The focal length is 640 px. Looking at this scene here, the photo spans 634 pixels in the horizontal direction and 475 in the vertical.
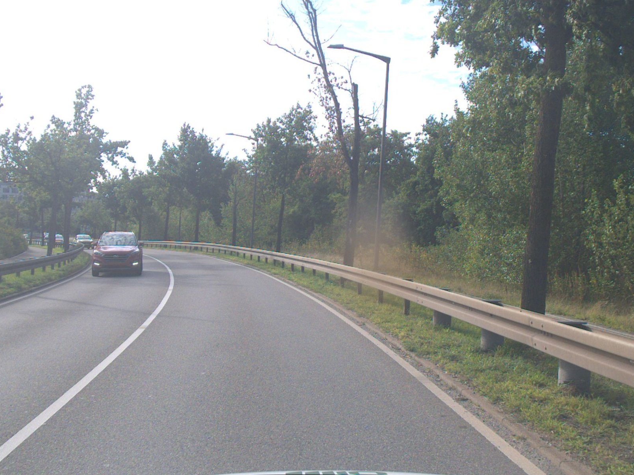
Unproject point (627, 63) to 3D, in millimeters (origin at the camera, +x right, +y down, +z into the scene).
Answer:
(3804, -2036, 7915)

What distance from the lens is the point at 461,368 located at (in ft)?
22.9

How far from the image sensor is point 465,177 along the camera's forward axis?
2065 centimetres

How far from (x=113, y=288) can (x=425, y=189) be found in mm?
28954

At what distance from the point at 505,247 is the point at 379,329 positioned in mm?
10184

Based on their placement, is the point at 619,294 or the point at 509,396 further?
the point at 619,294

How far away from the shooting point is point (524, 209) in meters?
18.3

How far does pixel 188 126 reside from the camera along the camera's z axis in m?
54.8

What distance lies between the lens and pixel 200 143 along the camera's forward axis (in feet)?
177

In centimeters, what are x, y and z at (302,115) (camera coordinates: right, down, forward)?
(-76, -598, 3275)

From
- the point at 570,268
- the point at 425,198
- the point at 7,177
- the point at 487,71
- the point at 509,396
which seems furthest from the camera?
the point at 425,198

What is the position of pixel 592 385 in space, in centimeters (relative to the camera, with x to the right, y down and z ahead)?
(249, 127, 583)

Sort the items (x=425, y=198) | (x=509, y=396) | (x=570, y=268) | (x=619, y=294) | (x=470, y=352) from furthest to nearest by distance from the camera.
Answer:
1. (x=425, y=198)
2. (x=570, y=268)
3. (x=619, y=294)
4. (x=470, y=352)
5. (x=509, y=396)

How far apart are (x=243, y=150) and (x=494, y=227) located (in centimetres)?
1555

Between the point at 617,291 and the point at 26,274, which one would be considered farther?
the point at 26,274

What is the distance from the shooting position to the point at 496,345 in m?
7.83

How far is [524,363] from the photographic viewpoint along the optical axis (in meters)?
6.91

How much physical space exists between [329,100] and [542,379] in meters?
14.6

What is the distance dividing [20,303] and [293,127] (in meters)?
19.4

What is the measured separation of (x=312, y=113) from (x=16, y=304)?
20.2m

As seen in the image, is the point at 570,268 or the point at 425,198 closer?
the point at 570,268

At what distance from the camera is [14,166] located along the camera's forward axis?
27.6m

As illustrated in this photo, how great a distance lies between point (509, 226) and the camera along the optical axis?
1953 centimetres
